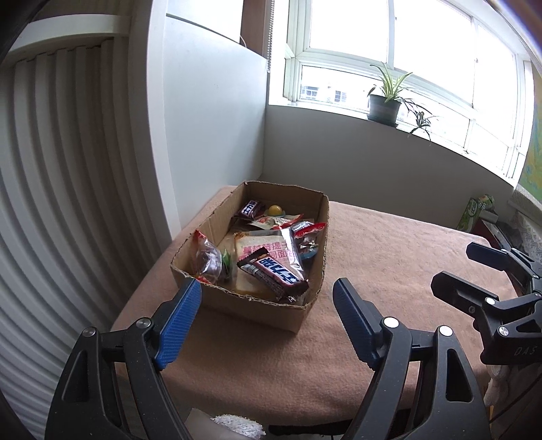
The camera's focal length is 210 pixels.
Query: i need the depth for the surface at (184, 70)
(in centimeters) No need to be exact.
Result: roughly 25 cm
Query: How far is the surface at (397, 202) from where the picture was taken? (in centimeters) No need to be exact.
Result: roughly 83 cm
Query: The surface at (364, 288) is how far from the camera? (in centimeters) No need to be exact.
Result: roughly 27 cm
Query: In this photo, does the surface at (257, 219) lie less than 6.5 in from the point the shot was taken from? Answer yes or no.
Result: no
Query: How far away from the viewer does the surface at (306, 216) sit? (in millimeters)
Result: roughly 406 mm
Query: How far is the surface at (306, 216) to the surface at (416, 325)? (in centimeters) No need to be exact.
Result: roughly 28 cm
